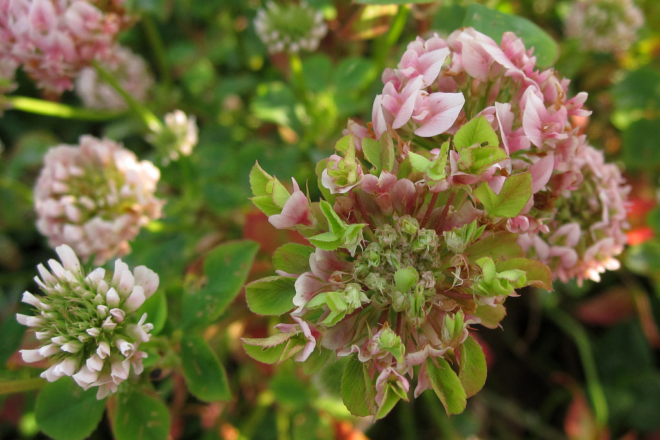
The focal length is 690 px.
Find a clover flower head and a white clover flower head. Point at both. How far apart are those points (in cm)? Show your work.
Clover flower head: pixel (439, 218), depth: about 8.3 cm
White clover flower head: pixel (89, 321), depth: about 8.6 cm
Offset across the image: about 4.5 cm
Depth offset = 8.6 - 8.3 = 0.3 cm
Total distance = sqrt(offset across the image^2 + depth offset^2) = sqrt(4.5^2 + 0.3^2) = 4.5 cm
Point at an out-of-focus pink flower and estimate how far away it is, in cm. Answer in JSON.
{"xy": [95, 197], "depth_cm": 11.6}
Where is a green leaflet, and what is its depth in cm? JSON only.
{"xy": [219, 282], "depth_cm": 10.6}
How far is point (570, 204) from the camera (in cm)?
10.1
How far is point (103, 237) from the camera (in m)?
0.11
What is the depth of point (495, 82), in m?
0.09
